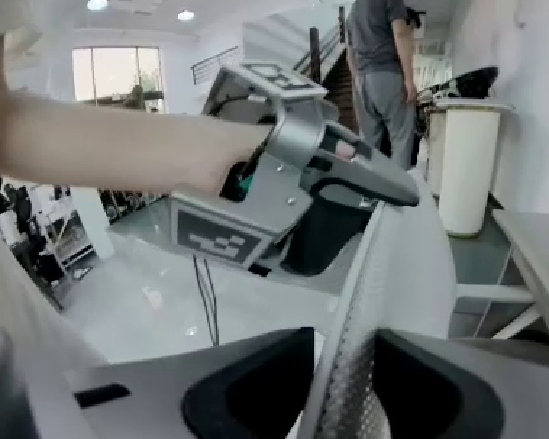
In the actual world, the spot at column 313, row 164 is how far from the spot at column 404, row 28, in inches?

Roughly 52.2 inches.

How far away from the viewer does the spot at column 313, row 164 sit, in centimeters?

Roughly 13.4 centimeters.

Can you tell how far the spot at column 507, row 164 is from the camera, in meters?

Roughly 0.838 meters.

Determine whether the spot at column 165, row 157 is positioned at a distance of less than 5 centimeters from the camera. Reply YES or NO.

NO.

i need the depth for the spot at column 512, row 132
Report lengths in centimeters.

Roughly 76.4 centimeters.

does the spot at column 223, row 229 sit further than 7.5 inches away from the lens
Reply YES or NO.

NO.

